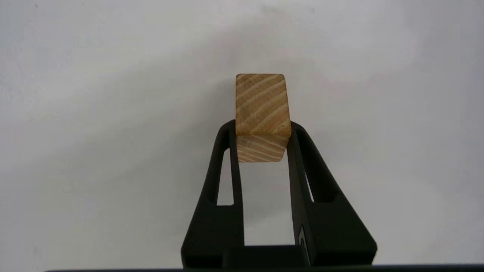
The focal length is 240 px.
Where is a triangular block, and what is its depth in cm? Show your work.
Pixel: (262, 104)
Edges: (263, 73), (263, 162)
Apparent span = 162 - 73 = 89 px
Real span ≈ 4.8 cm
Distance = focal length * real span / apparent span = 240 * 4.8 / 89 = 12.9 cm
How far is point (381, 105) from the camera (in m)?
0.168
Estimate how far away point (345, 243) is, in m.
0.068
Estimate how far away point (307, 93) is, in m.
0.163
